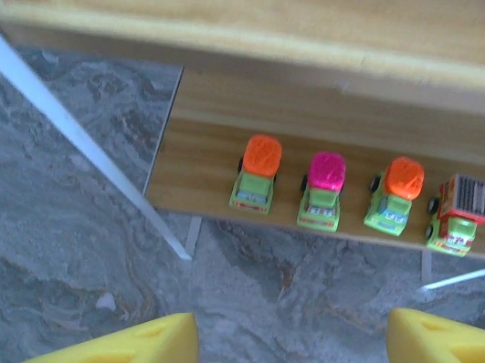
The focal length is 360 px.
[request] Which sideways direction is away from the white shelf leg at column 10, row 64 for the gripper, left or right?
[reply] right
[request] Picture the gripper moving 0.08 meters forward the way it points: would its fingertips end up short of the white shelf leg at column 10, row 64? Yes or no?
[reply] No.
